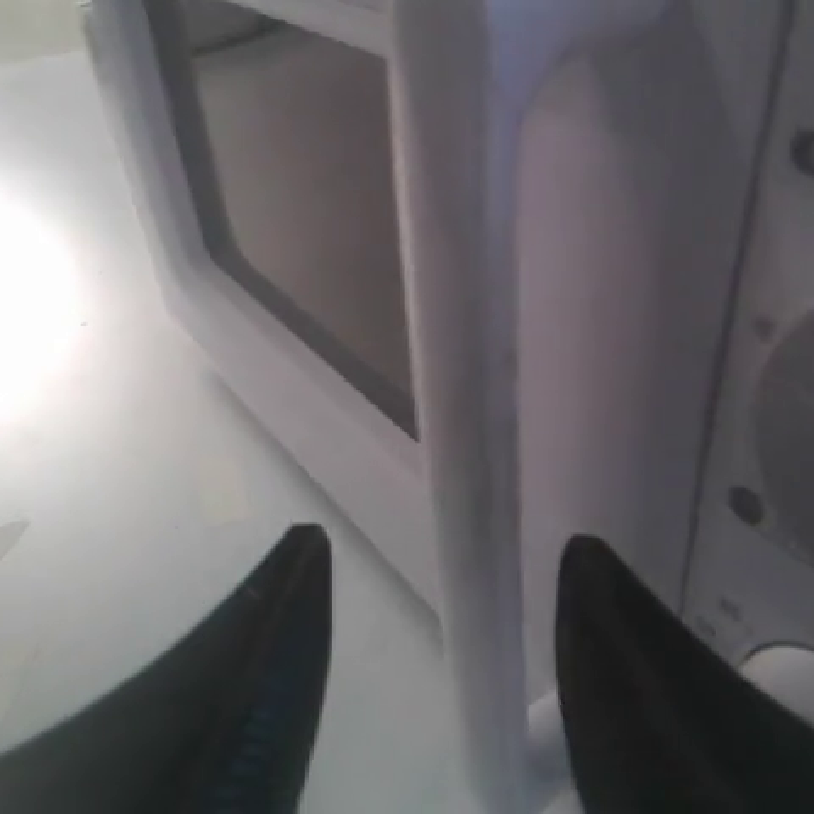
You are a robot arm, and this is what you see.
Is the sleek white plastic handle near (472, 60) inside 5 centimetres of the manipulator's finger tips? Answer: No.
